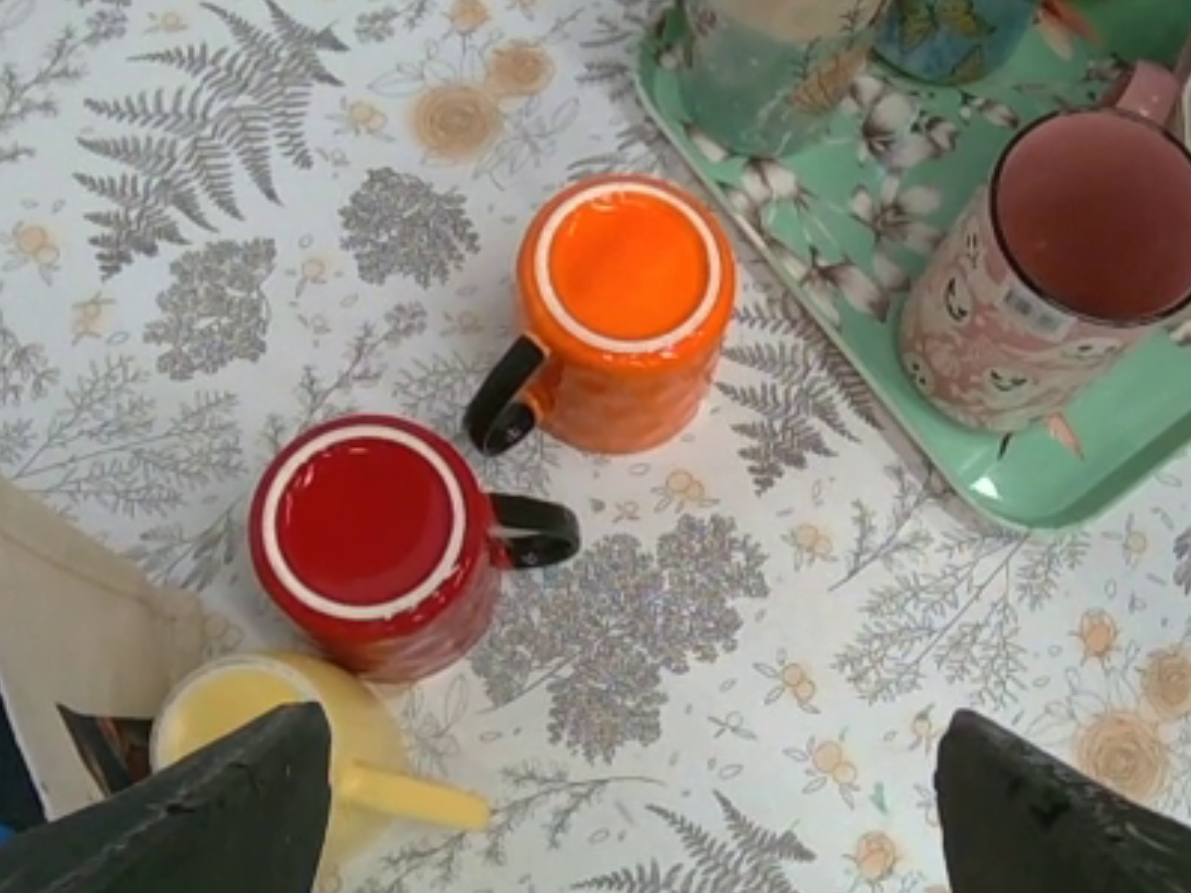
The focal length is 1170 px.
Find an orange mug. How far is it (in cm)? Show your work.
Position in the image: (625, 267)
Edges: (572, 444), (662, 181)
Apparent span = √((662 - 572)² + (444 - 181)²) = 278 px
True span ≈ 11.2 cm
Depth = focal length · true span / apparent span = 1170 · 11.2 / 278 = 47.1 cm
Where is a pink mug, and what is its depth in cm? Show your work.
Position in the image: (1085, 243)
Edges: (910, 375), (1186, 151)
Apparent span = √((1186 - 910)² + (375 - 151)²) = 355 px
True span ≈ 13.3 cm
Depth = focal length · true span / apparent span = 1170 · 13.3 / 355 = 43.8 cm
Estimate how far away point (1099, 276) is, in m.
0.414
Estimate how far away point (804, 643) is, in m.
0.495
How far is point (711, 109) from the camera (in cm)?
52.0
